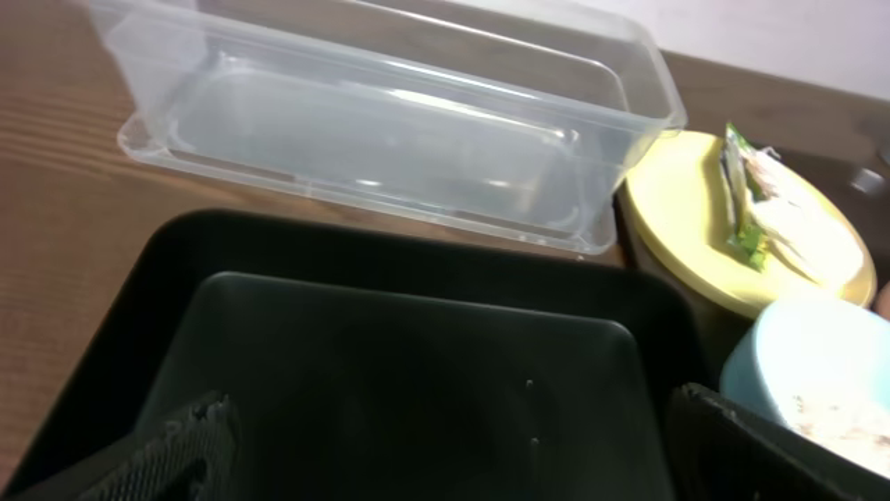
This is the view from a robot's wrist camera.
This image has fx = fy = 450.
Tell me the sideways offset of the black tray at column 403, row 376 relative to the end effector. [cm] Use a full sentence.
Taken left-right from the claw, the black tray at column 403, row 376 is located 2.2 centimetres left.
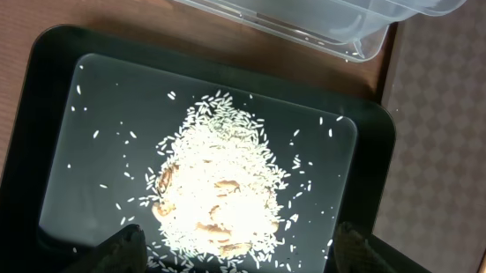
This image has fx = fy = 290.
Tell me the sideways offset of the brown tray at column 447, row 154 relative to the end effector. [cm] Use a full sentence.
Taken left-right from the claw, the brown tray at column 447, row 154 is located 19.3 centimetres right.
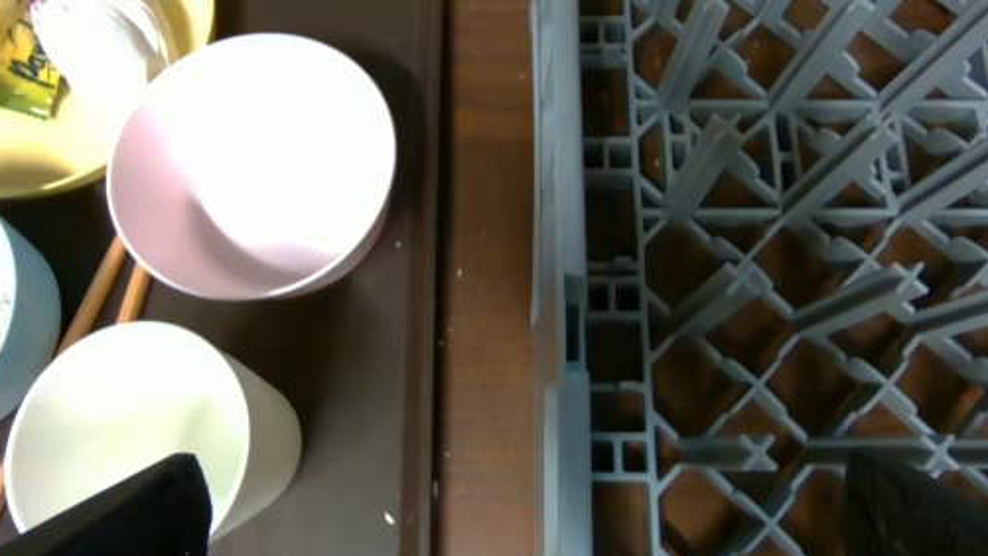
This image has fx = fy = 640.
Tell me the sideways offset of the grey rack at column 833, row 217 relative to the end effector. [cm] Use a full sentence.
Taken left-right from the claw, the grey rack at column 833, row 217 is located 14.3 centimetres right.
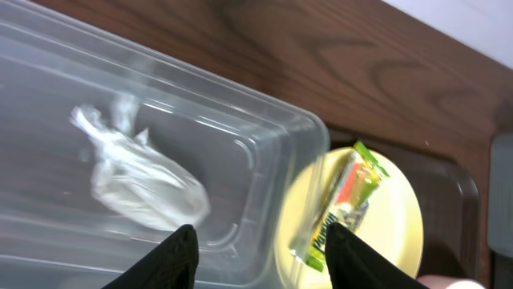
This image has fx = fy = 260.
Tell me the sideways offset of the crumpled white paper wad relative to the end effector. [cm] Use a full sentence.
Taken left-right from the claw, the crumpled white paper wad is located 9.7 centimetres left.
